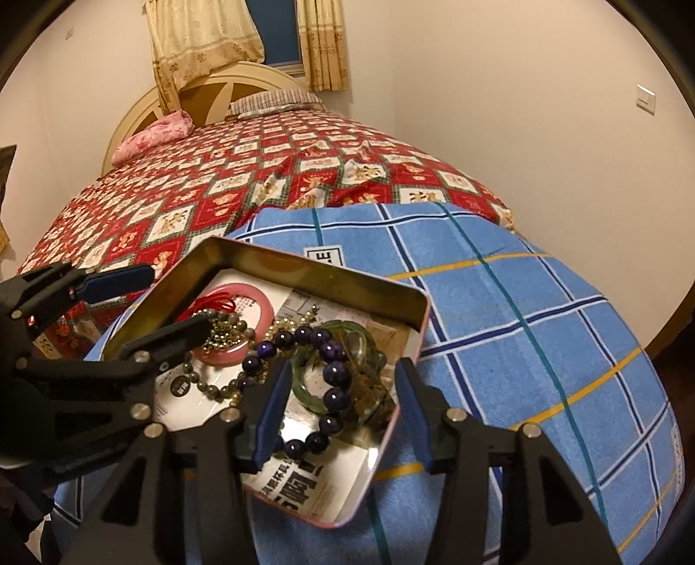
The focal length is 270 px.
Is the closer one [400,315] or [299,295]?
[400,315]

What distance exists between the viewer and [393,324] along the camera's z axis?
0.198m

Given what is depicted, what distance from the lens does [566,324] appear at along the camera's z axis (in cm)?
17.2

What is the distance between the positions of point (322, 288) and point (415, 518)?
17.5 centimetres

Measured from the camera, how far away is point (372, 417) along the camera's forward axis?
0.387 feet

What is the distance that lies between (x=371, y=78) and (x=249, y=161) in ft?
6.202

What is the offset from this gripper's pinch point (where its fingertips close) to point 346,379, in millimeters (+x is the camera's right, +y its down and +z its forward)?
(3, 7, 6)

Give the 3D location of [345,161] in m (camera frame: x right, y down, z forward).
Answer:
(0.013, -0.250, 0.451)

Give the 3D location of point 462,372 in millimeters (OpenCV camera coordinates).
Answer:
(87, 53, 168)

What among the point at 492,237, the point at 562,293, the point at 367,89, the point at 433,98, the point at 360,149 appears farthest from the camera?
the point at 367,89

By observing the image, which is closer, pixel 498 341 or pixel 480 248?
pixel 498 341

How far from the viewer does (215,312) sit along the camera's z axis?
7.43 inches

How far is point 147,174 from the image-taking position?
2.362 feet

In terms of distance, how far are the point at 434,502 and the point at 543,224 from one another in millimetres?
1313

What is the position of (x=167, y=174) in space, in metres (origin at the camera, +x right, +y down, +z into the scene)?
(-0.522, -0.371, 0.629)

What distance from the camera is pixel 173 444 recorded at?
6.2 cm

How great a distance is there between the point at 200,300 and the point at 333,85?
2108 mm

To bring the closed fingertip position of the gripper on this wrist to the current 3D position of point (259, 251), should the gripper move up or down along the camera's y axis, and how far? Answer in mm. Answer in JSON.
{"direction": "up", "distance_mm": 72}

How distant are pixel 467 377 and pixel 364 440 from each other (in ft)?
0.272

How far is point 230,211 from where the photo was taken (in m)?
0.356

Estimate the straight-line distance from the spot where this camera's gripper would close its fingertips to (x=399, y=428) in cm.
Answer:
6.1

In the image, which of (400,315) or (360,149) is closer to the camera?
(400,315)

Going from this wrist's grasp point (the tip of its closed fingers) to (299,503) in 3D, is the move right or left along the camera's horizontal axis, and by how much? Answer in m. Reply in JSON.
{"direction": "left", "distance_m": 0.022}

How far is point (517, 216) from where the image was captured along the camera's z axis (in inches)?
43.18

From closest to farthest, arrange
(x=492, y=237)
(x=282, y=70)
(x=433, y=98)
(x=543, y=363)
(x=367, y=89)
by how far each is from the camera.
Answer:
(x=543, y=363)
(x=492, y=237)
(x=433, y=98)
(x=282, y=70)
(x=367, y=89)

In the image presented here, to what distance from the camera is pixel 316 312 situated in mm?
210

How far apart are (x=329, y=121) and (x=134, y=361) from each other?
1201 mm
